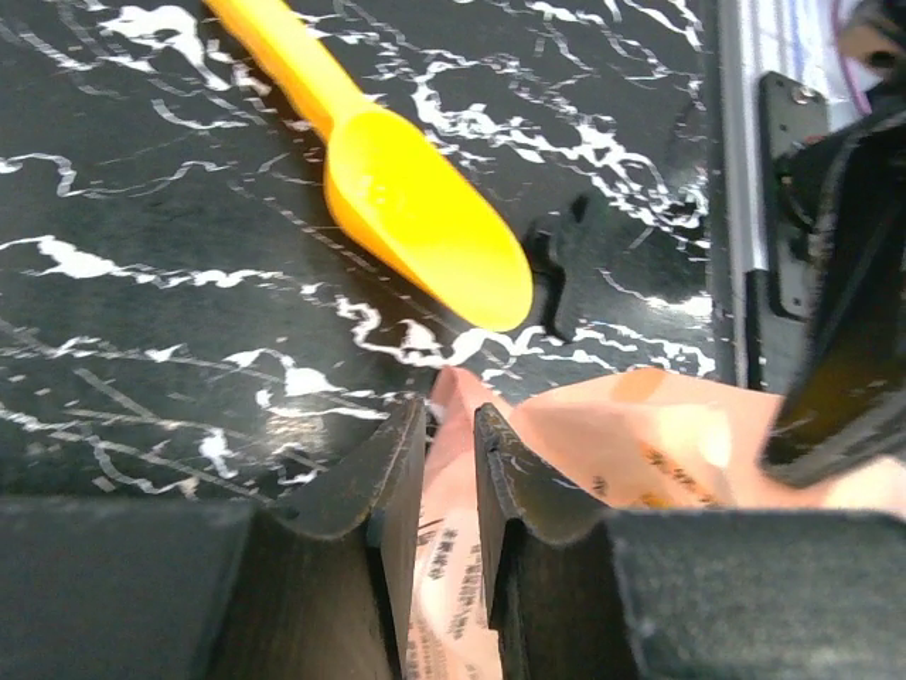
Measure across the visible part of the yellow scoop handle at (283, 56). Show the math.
Real size ~ 2.8 cm
Edge pixels: (266, 71), (310, 34)
Size in pixels = sqrt((310 - 266)**2 + (71 - 34)**2) = 57 px
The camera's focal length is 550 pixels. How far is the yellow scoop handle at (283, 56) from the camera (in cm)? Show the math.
Distance = focal length * real size / size in pixels = 550 * 2.8 / 57 = 27.0 cm
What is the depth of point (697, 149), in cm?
39.5
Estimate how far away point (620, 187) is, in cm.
36.0
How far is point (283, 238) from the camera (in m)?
0.271
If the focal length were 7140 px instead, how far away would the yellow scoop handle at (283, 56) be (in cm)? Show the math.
Distance = focal length * real size / size in pixels = 7140 * 2.8 / 57 = 350.7 cm
